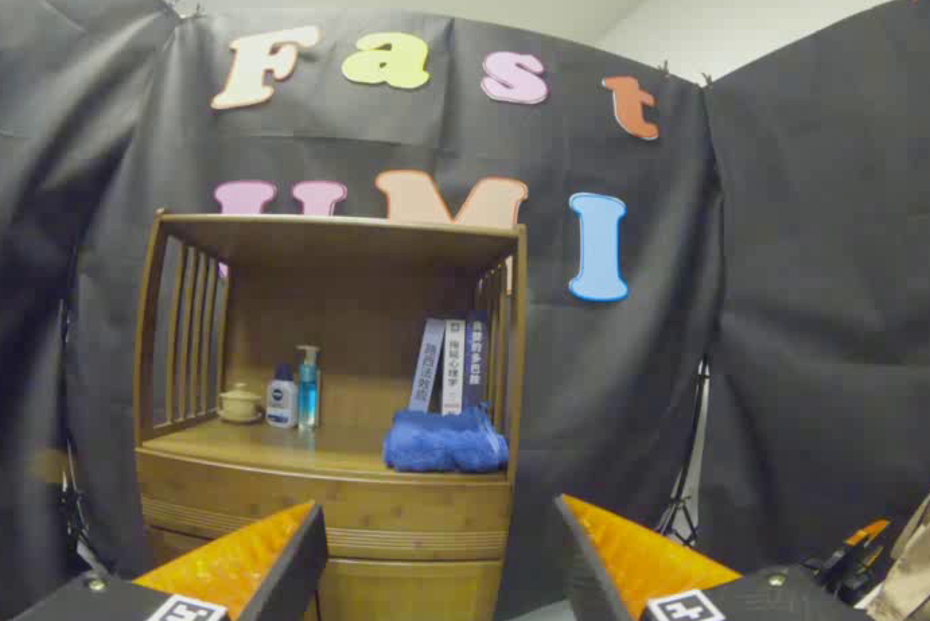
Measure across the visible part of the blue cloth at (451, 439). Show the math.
Physical size ≈ 16.4 cm
Edge pixels: (385, 439), (504, 439)
Size in pixels = 504 - 385 = 119 px
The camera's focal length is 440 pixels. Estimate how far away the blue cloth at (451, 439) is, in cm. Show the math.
Distance from the camera = focal length * physical size / size in pixels = 440 * 16.4 / 119 = 60.6 cm
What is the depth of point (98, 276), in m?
0.794
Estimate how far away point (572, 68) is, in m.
1.050
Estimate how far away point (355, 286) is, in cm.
93.9
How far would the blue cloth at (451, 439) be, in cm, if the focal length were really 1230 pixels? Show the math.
Distance from the camera = focal length * physical size / size in pixels = 1230 * 16.4 / 119 = 169.5 cm
